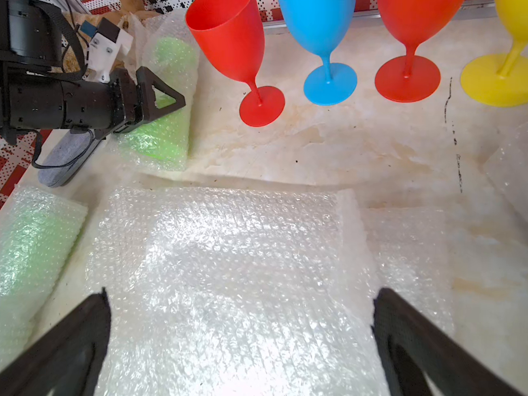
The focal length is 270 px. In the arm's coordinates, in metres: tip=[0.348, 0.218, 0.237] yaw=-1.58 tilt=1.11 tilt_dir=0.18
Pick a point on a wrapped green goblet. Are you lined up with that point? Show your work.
Wrapped green goblet: pixel (159, 142)
Where the gripper would land if lowered vertically: (318, 348)
Error right in the image ~ -0.178 m
Error up in the image ~ 0.232 m
Image right, in the arm's axes = (cos(yaw), sin(yaw)) = (cos(-1.58), sin(-1.58)) = (-0.009, -1.000)
Image up, in the arm's axes = (-sin(yaw), cos(yaw)) = (1.000, -0.009)
Move = error right * image right + error up * image up = -0.178 * (-0.009, -1.000) + 0.232 * (1.000, -0.009) = (0.234, 0.176) m
New position = tip + move = (0.348, 0.218) + (0.234, 0.176) = (0.582, 0.394) m
Length of the move = sqrt(0.234**2 + 0.176**2) = 0.293 m
Lined up (within 0.02 m)? 0.293 >= 0.02, so no
